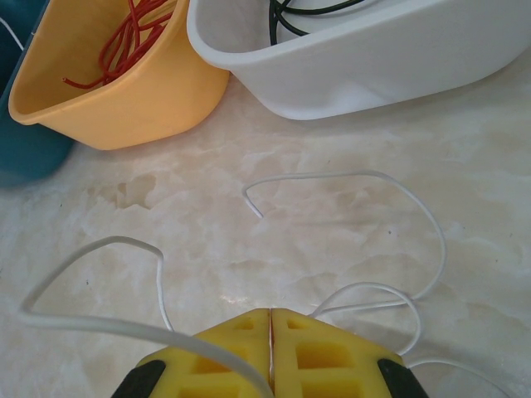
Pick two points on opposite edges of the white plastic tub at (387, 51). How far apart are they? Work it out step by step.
True span ~ 12.9 cm
Opposite edges: (206, 59), (512, 59)
Span in pixels = 512 - 206 = 306 px
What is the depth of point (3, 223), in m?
0.306
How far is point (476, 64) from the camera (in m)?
0.131
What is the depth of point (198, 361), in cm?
6.7
